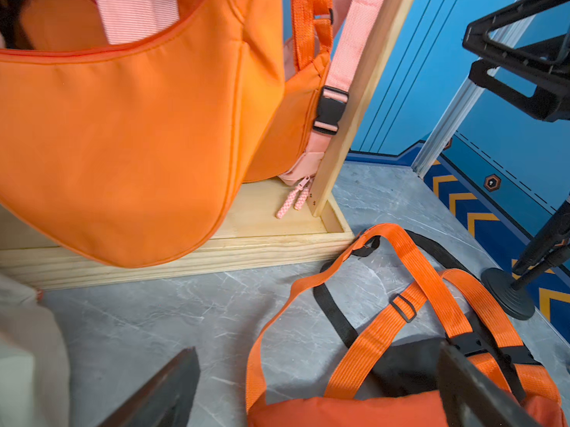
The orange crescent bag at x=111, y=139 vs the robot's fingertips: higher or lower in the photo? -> Higher.
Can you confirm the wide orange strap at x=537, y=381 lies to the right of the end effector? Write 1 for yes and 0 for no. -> 1
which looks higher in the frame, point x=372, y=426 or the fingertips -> The fingertips.
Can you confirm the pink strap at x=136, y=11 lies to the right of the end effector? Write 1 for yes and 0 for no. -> 0
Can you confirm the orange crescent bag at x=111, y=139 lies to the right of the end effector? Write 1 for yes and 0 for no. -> 0
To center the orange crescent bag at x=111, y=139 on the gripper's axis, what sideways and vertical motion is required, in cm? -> 16.0 centimeters to the left, then 4.7 centimeters up.
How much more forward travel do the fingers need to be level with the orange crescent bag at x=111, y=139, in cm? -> 13.9 centimeters.
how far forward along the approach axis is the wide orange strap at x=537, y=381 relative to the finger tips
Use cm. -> 15.5 centimeters.
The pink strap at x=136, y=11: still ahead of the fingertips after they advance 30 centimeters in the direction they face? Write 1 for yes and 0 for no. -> 0
